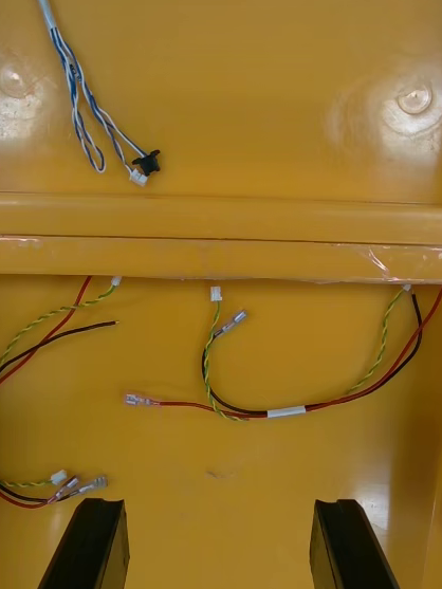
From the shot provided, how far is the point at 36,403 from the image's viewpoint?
0.242 m

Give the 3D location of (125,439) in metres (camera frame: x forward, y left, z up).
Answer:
(0.249, 0.058, -0.088)

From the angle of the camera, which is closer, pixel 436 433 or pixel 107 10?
pixel 107 10

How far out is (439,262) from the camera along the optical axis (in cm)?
17.4

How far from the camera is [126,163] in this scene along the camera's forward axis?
0.724ft

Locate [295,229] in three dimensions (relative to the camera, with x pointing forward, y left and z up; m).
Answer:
(0.169, -0.030, 0.026)

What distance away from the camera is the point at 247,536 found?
0.265 m

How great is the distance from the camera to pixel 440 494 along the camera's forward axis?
0.263 meters

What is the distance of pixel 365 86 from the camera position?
0.221m

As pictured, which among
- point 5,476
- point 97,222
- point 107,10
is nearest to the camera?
point 97,222

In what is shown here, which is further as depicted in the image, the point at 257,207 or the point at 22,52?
the point at 22,52

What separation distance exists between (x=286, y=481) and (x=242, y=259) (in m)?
0.163

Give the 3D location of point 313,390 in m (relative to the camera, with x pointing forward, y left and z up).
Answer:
(0.249, -0.056, -0.058)

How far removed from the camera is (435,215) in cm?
17.1

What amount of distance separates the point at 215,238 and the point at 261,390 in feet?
0.379

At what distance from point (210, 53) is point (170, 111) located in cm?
3.5

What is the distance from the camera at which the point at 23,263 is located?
0.545ft

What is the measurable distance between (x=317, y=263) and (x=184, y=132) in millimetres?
105

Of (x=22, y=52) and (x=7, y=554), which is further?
(x=7, y=554)

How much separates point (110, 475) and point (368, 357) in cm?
17.3

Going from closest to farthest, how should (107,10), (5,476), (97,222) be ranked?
(97,222) → (107,10) → (5,476)

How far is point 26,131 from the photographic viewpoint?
0.217m

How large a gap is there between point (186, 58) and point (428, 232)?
0.146 meters
